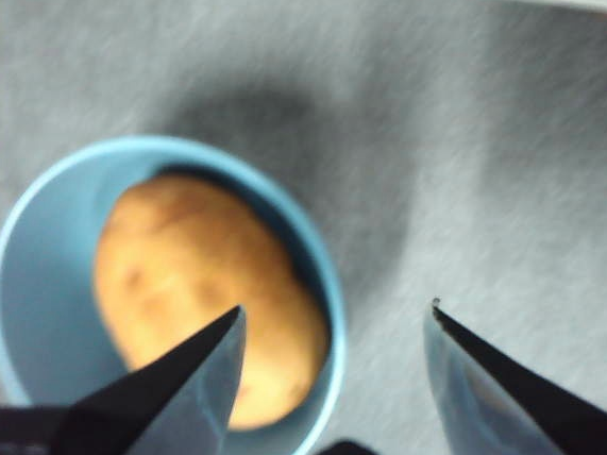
the blue bowl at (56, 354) lateral offset from the fingertips ... left by 10.3 centimetres
forward distance from the jaw tips along the gripper's axis to the blue bowl ... 3.2 centimetres
the potato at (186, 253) left-right relation to gripper ... left
fingertip approach offset of the potato ... 2.3 centimetres
